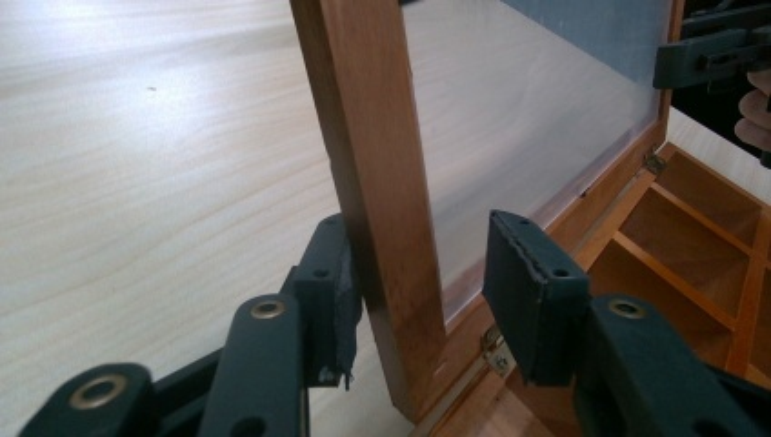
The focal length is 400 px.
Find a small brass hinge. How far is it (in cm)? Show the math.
Pixel: (491, 352)
Edge pixels: (486, 334), (507, 374)
Size in the image = sqrt((507 - 486)^2 + (374 - 334)^2) = 45 px
True size: about 1.1 cm
Depth = focal length * true size / size in the image = 400 * 1.1 / 45 = 9.8 cm
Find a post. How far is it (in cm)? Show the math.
Pixel: (388, 203)
Edge pixels: (345, 213), (428, 193)
Size in the image = sqrt((428 - 345)^2 + (213 - 193)^2) = 85 px
True size: about 1.8 cm
Depth = focal length * true size / size in the image = 400 * 1.8 / 85 = 8.5 cm
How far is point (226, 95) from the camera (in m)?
0.246
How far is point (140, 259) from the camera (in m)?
0.163
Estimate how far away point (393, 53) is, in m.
0.072
